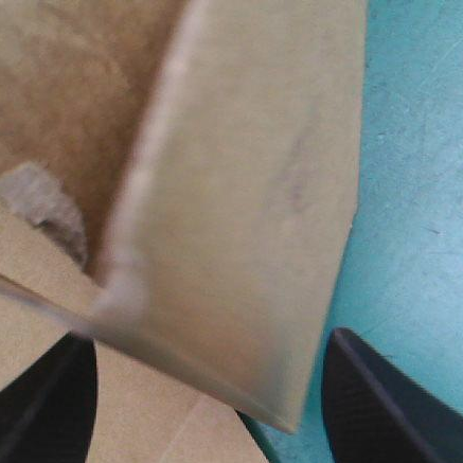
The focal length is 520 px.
Operator: Compute the lateral displacement of the teal-green cover at x=455, y=159 from the center of the fingertips. Round it. Tell me briefly.
Robot: 11 cm right.
Operator: what's the forward distance to the teal-green cover at x=455, y=159 from the fingertips along the gripper's axis
Round it. Tell me briefly.
Robot: The teal-green cover at x=455, y=159 is 12 cm ahead.
Operator: Determine, in the wrist camera frame, whether the TCP must shift up or down to point straight at the teal-green cover at x=455, y=159. Tell me briefly.
Robot: Up in the wrist-cam view.
